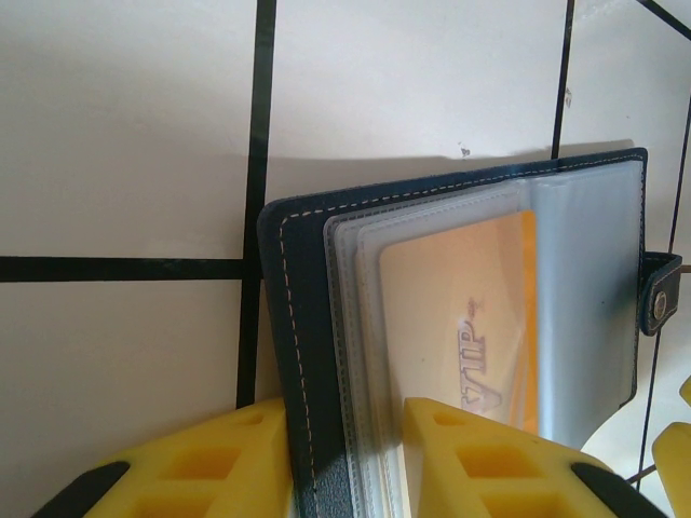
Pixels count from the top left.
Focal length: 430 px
(1) From where this photo was taken, how far away is the card holder near (300, 313) in cm?
Solution: 8.1 cm.
(2) Please report the distance between the lens and the spot at (407, 414). In cm, please.
Solution: 8.6 cm.
(3) If I drew a straight line from the card holder near (300, 313) to the spot at (407, 414), how long would it be in cm?
Solution: 3.0 cm.
(4) I need to know: is the spot at (153, 303) over 20 cm from the camera?
Solution: No.
(5) Could you figure out which of the spot at (245, 467) and the spot at (340, 158) is farther away?
Solution: The spot at (340, 158).
(6) What's the depth of the spot at (203, 354) in this frame in cm?
Solution: 8.2 cm.
(7) camera to the spot at (324, 94) distance pls
In cm, please.
Solution: 8.9 cm.
(8) How far apart are the spot at (157, 178) and the spot at (203, 354) in real space, point to point in cm?
Solution: 3.4 cm.
